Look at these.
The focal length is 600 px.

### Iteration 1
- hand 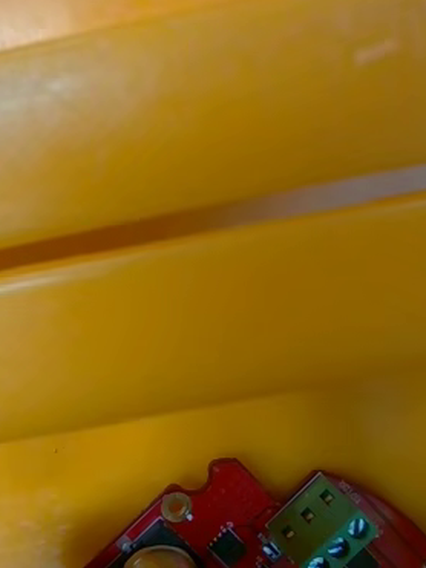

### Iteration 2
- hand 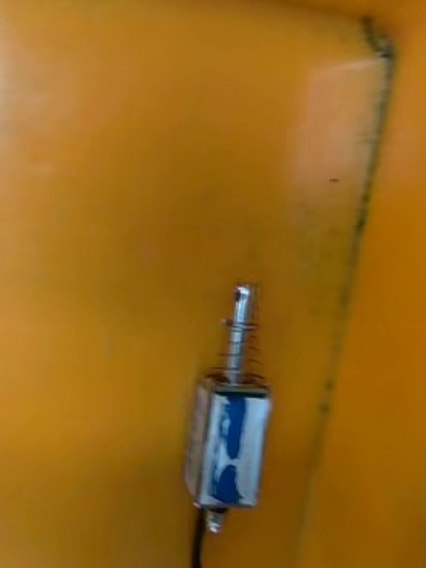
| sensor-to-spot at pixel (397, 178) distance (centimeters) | 14.4 |
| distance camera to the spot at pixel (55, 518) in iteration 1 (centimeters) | 12.0 |
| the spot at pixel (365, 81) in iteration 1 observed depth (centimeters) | 5.0 |
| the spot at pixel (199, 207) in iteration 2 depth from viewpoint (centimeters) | 14.3 |
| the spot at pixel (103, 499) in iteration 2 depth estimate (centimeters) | 15.1 |
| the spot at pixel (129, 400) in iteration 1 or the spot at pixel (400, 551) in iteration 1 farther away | spot at pixel (400, 551) in iteration 1 |
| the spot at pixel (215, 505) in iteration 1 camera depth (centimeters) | 11.8 |
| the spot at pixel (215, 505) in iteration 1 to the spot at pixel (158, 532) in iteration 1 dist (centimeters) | 1.2 |
